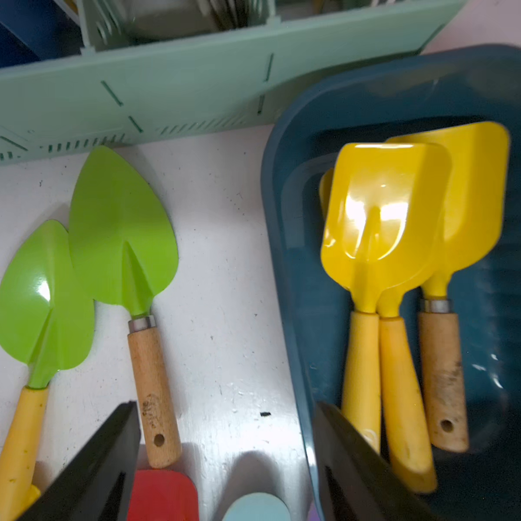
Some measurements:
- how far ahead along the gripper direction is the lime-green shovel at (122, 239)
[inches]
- approx. 5.1 inches
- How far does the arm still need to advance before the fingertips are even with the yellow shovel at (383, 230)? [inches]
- approx. 4.1 inches
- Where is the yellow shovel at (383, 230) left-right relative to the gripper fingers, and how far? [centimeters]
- 9.9 centimeters to the right
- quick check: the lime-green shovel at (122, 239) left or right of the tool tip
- left
